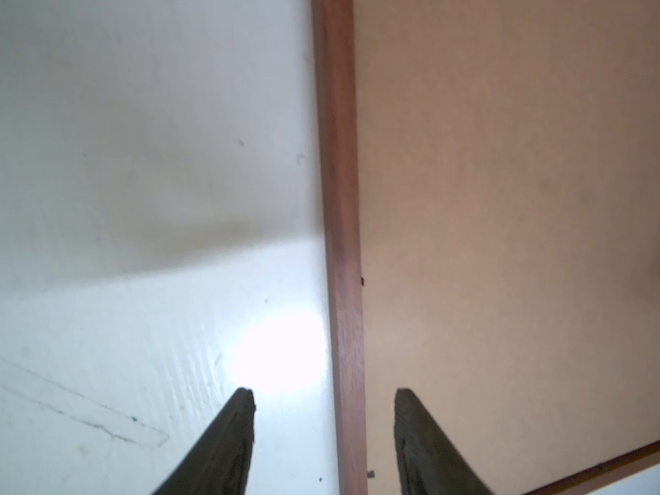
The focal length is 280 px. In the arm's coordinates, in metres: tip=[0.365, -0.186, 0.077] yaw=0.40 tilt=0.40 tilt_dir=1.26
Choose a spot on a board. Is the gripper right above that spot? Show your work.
Board: at (531, 215)
Spot straight below the gripper: (292, 326)
Error right in the image ≈ 0.157 m
Error up in the image ≈ 0.056 m
Image right, in the arm's axes = (cos(yaw), sin(yaw)) = (cos(0.40), sin(0.40)) = (0.921, 0.389)
Image up, in the arm's axes = (-sin(yaw), cos(yaw)) = (-0.389, 0.921)
Move = error right * image right + error up * image up = 0.157 * (0.921, 0.389) + 0.056 * (-0.389, 0.921) = (0.123, 0.113) m
Goal = tip + move = (0.365, -0.186) + (0.123, 0.113) = (0.488, -0.073) m
Distance to move = sqrt(0.123^2 + 0.113^2) = 0.167 m
Lined up (within 0.02 m)? 0.167 >= 0.02, so no
